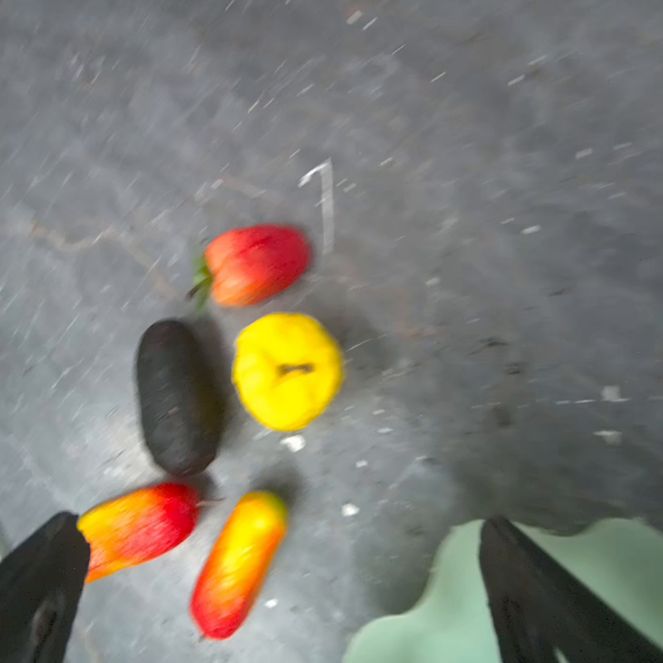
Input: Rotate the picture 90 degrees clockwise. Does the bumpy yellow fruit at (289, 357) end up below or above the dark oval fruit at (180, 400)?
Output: below
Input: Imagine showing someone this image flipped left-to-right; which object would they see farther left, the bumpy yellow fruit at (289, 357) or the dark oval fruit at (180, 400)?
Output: the bumpy yellow fruit
